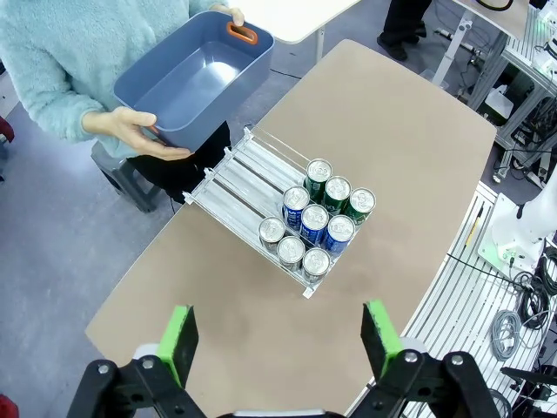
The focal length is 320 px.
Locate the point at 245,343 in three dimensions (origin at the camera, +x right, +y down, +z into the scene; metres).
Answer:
(-0.075, 0.287, 0.636)

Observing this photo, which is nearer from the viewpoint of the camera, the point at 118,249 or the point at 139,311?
the point at 139,311

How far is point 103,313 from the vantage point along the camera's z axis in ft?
2.157

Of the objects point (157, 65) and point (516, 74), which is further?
point (516, 74)

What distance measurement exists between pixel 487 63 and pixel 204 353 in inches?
97.93

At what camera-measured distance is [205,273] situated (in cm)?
69.2

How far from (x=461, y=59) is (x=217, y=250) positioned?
2587 mm

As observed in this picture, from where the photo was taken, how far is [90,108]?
49.4cm

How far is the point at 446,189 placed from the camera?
2.450 feet

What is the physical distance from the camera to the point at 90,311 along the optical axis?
4.916ft

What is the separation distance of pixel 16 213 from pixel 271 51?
7.493 feet

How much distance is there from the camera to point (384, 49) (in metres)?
2.123

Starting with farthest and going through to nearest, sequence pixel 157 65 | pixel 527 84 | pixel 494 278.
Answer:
pixel 527 84
pixel 494 278
pixel 157 65

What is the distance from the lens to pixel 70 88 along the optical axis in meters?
0.530

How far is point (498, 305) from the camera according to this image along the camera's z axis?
0.759m

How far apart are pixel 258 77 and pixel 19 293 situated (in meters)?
2.102

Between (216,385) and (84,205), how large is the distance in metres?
1.627

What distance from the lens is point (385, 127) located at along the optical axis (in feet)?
2.665

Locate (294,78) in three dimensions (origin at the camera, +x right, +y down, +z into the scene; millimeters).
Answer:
(99, -931, 2075)

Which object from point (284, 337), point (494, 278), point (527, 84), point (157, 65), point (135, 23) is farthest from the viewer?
point (527, 84)

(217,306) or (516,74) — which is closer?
(217,306)

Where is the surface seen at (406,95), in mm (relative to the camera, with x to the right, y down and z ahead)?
(380, -350, 854)

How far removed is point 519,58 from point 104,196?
251.6 centimetres
